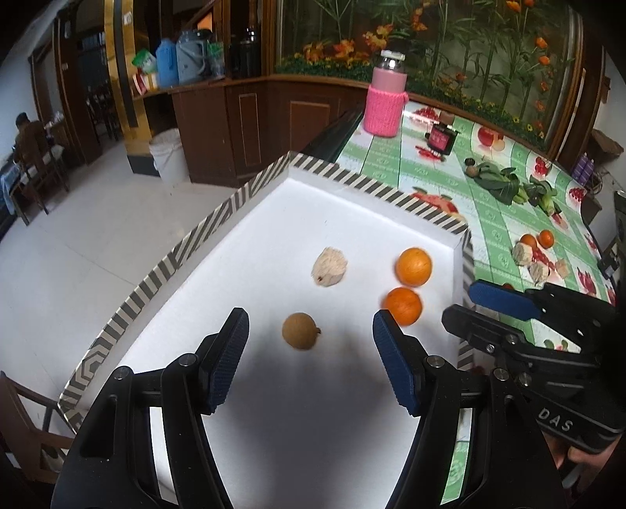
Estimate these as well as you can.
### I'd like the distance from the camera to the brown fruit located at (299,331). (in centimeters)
Roughly 15.5 centimeters from the viewpoint.

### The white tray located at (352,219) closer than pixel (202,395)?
no

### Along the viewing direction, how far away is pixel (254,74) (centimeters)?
Estimated at 103.4 centimeters.

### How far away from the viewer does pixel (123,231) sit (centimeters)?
It's 126.1 centimeters away.

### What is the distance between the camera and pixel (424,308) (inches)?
I'd say 7.5 inches.

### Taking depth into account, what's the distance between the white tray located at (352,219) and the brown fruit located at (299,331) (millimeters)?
Just about 140 millimeters.

